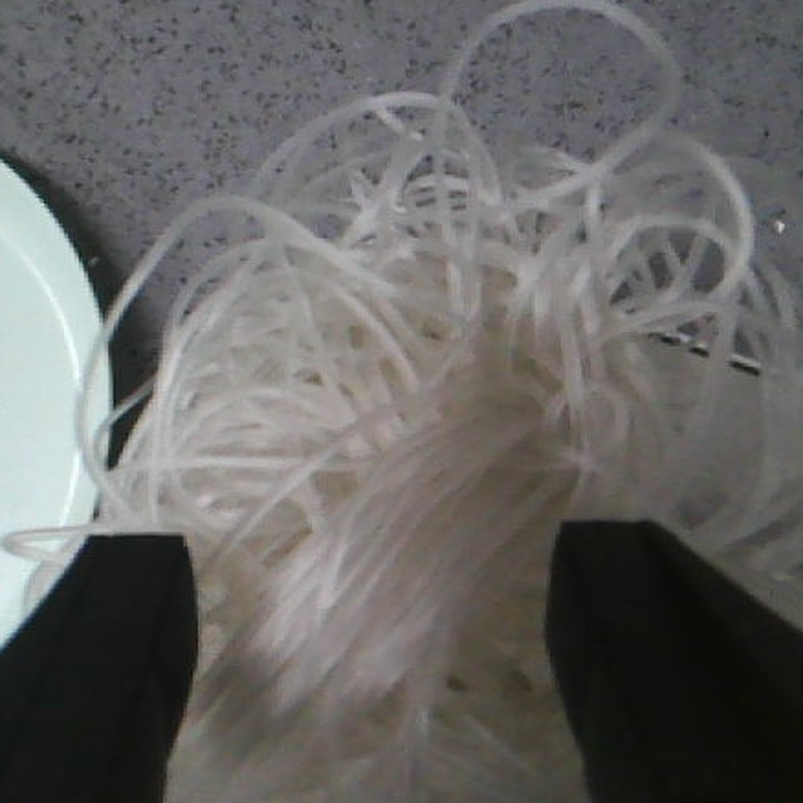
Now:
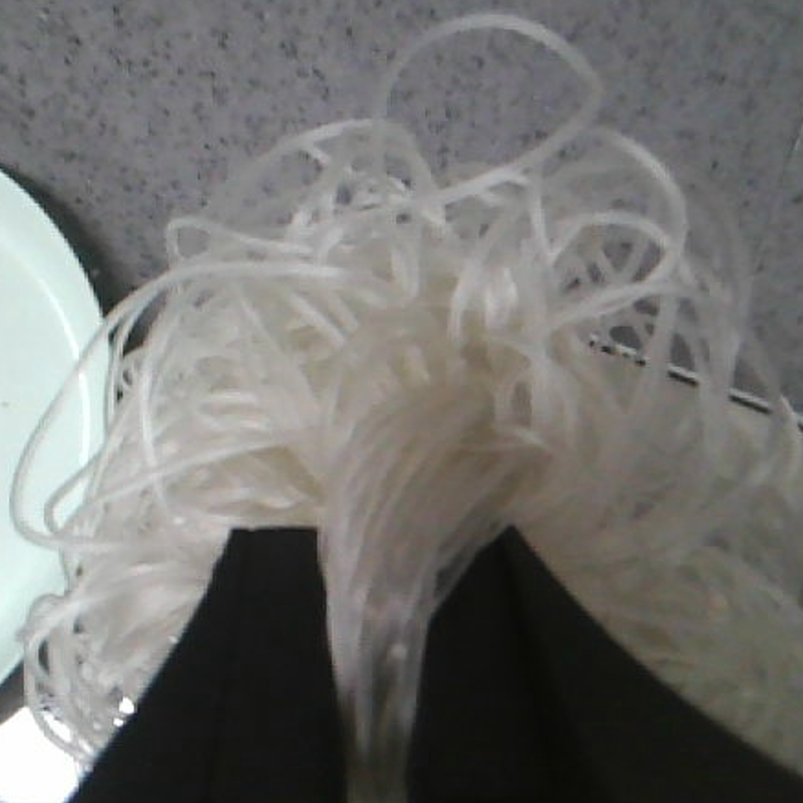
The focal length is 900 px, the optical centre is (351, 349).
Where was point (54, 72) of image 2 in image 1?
[54, 52]
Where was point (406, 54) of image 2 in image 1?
[427, 23]
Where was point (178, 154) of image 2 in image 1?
[185, 135]
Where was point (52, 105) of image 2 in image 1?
[51, 86]
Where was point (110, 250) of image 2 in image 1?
[113, 237]
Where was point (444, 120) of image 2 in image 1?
[469, 91]
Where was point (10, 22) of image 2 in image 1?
[8, 2]
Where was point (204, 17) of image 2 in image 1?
out of view
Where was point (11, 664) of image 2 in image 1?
hidden
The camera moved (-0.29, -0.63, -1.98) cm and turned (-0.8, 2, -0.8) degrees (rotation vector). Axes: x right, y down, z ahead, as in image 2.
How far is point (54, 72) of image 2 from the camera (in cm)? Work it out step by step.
In image 1: (54, 52)
Lens distortion: small
Without the rotation = (54, 52) rotated by (0.8, -2, 0.8) degrees = (22, 30)
Disparity in y = 30 - 72 = -42 px
Pixels from centre = 30 - 349 = -319 px
Depth = (focal length * move down - pixels from centre * move ahead) / disparity = (900 * (-0.63) - (-319) * (-1.98)) / (-42) = (-567 - 631.62) / (-42) = -1198.62 / (-42) = 28.5 cm
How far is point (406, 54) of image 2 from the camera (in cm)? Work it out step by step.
In image 1: (427, 23)
Lens distortion: small
Without the rotation = (427, 23) rotated by (0.8, -2, 0.8) degrees = (400, 10)
Disparity in y = 10 - 54 = -44 px
Pixels from centre = 10 - 349 = -339 px
Depth = (focal length * move down - pixels from centre * move ahead) / disparity = (900 * (-0.63) - (-339) * (-1.98)) / (-44) = (-567 - 671.22) / (-44) = -1238.22 / (-44) = 28.1 cm
